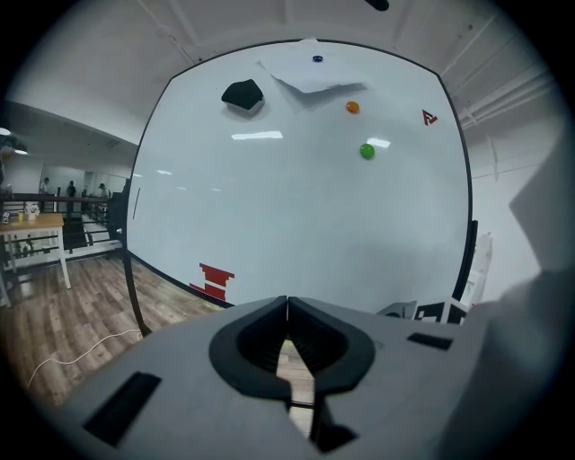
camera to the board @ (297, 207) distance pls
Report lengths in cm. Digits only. 26.5
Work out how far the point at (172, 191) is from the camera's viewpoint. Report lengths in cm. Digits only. 32.0
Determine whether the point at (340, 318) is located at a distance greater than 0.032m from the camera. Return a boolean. true
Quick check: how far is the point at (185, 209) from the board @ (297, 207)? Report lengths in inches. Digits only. 11.7
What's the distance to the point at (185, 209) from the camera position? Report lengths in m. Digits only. 0.313
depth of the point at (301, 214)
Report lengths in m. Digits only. 0.265
